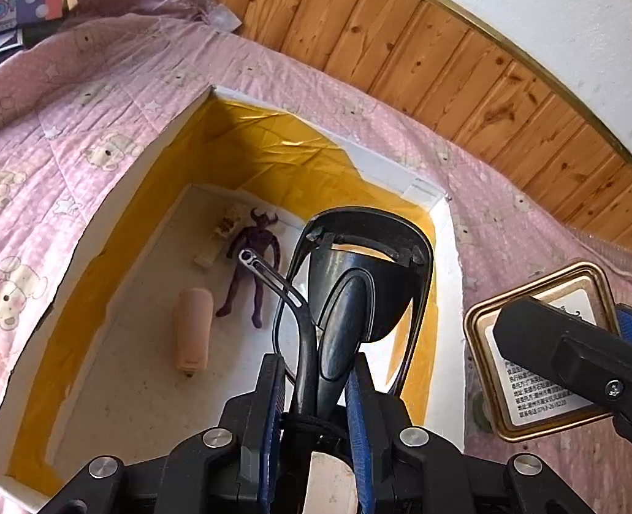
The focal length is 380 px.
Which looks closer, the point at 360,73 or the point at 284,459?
the point at 284,459

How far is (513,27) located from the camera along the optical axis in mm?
483

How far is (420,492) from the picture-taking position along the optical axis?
64 mm

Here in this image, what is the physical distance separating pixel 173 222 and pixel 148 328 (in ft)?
0.35

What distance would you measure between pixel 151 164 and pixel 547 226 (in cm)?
69.5

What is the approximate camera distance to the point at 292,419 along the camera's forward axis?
0.339 feet

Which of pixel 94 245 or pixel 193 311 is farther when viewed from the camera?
pixel 193 311

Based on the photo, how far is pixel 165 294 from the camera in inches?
11.47

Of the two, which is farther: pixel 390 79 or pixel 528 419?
pixel 390 79

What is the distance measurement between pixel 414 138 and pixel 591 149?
0.37 meters

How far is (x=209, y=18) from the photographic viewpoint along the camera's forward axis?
0.59m

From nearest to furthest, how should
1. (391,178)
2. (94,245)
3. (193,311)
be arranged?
(94,245) < (193,311) < (391,178)

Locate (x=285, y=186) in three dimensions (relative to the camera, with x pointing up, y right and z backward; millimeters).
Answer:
(65, -28, -349)

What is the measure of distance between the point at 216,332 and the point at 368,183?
180 millimetres

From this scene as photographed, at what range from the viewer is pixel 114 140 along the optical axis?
36.2cm

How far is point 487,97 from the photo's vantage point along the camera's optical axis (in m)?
0.59

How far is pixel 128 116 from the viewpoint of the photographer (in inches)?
15.41

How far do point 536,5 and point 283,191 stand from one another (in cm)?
53.5

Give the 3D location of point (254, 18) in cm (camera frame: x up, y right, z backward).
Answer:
(44.3, -11.3, -59.5)

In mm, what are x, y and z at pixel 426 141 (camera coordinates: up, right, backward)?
(203, 195, -625)

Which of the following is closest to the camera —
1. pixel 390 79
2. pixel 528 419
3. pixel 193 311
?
pixel 528 419

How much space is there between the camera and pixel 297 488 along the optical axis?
95 millimetres
